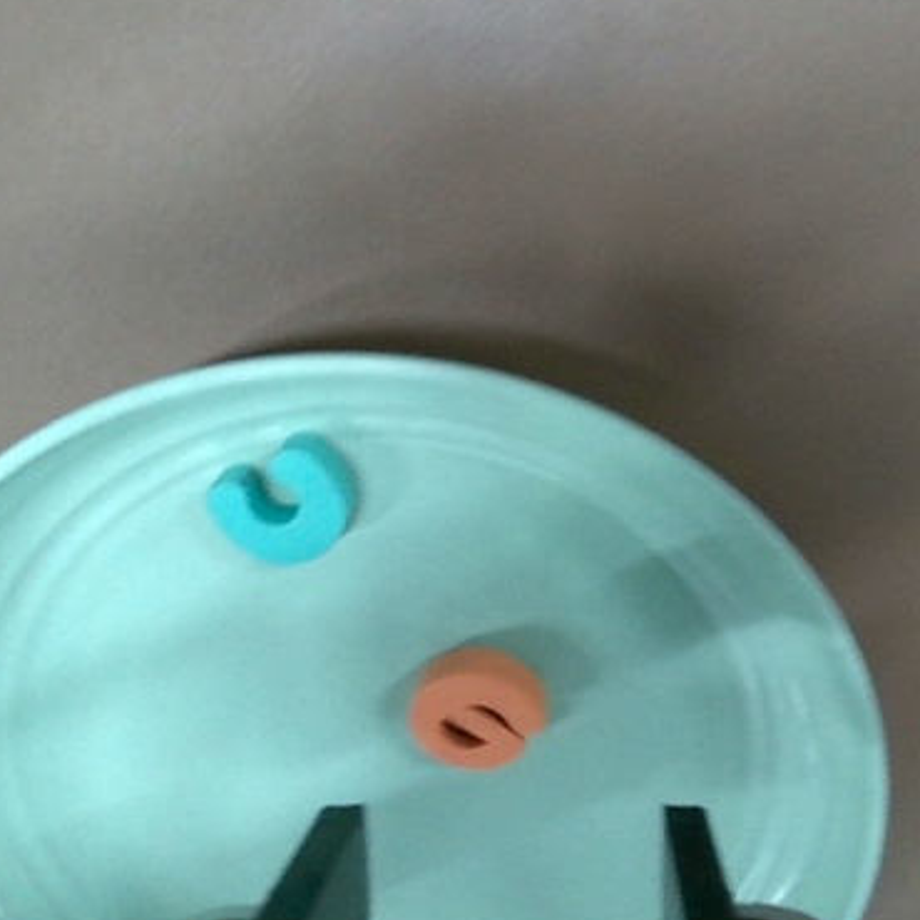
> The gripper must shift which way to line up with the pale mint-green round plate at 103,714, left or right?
left
